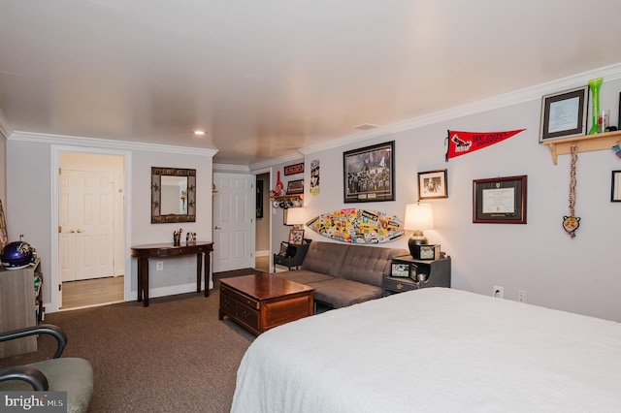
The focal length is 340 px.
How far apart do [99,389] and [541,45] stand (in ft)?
12.3

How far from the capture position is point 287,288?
11.6 ft

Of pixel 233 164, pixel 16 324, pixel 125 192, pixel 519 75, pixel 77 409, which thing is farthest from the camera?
pixel 233 164

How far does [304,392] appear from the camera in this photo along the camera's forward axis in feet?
3.98

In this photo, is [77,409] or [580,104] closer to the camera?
[77,409]

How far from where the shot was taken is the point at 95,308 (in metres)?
4.48

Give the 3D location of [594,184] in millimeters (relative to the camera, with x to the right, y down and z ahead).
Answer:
(2097, -161, 2502)

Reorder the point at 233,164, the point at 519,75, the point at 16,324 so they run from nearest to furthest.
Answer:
the point at 519,75, the point at 16,324, the point at 233,164

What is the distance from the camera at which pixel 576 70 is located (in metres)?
2.44

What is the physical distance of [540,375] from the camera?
3.82 feet

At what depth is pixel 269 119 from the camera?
3.64 metres

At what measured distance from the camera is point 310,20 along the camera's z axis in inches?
70.5

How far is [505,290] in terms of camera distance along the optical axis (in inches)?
118

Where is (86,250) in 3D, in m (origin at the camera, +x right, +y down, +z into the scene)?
(-4.07, 0.80, 6.17)

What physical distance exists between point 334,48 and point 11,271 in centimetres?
337

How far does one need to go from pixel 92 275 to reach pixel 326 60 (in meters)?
6.16

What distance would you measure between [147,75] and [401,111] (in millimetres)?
2290

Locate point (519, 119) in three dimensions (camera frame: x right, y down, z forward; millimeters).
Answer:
(1800, -748, 2916)

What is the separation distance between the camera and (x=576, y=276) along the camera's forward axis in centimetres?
258

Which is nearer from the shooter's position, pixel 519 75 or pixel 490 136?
pixel 519 75

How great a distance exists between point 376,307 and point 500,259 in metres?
1.71

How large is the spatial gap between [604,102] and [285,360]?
2.83m
